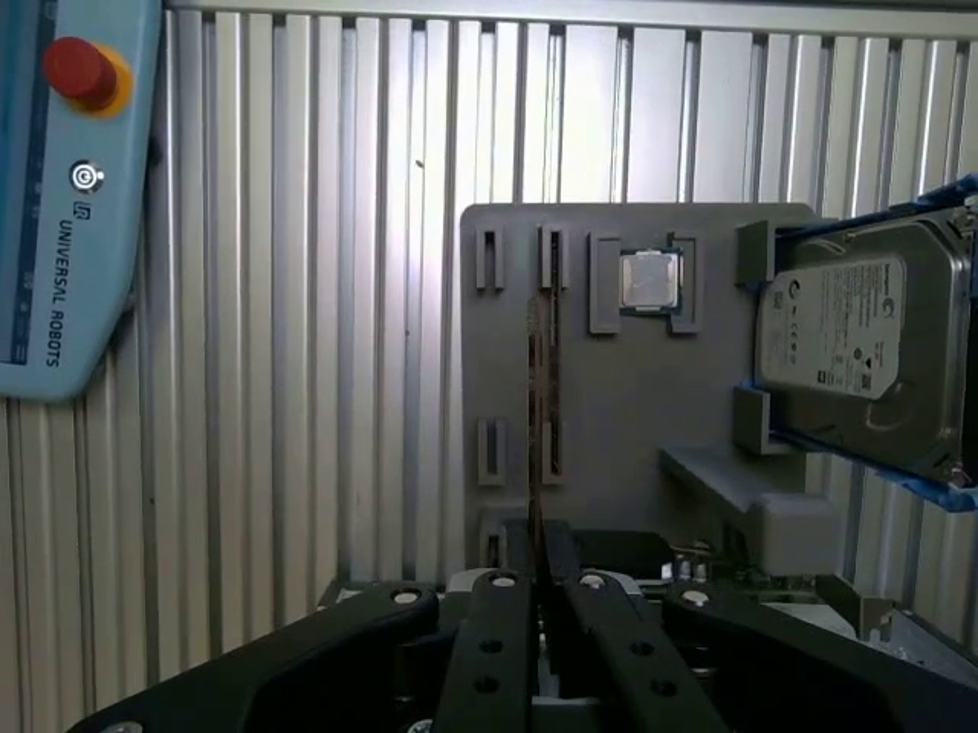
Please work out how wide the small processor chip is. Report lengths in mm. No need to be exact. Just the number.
33
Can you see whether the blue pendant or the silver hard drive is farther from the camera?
blue pendant
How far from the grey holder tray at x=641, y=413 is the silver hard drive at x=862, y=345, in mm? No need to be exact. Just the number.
127
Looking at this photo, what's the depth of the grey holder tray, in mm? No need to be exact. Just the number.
357
